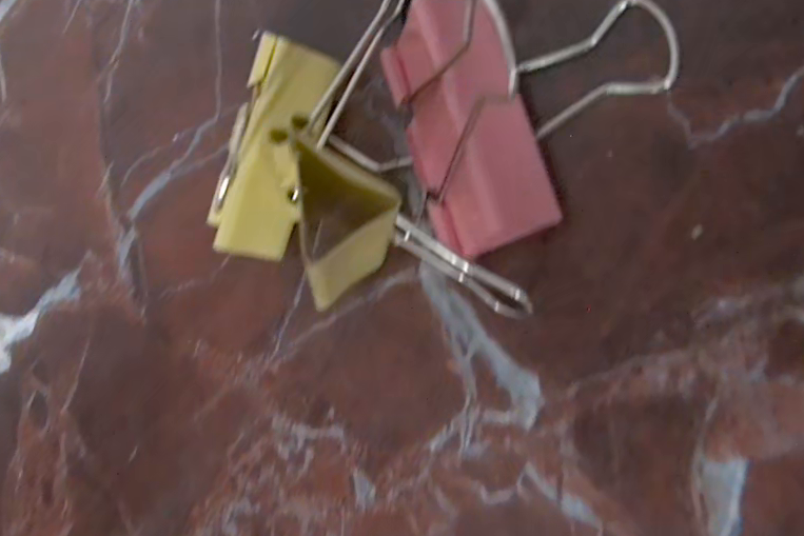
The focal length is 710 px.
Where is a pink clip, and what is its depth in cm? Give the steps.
Position in the image: (452, 68)
Endpoints: (409, 139), (523, 102)
Apparent size = sqrt((523 - 409)**2 + (139 - 102)**2) = 120 px
True size ~ 2.7 cm
Distance from the camera = focal length * true size / apparent size = 710 * 2.7 / 120 = 16.0 cm
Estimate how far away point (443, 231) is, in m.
0.15
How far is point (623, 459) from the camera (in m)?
0.14
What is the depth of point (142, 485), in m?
0.22
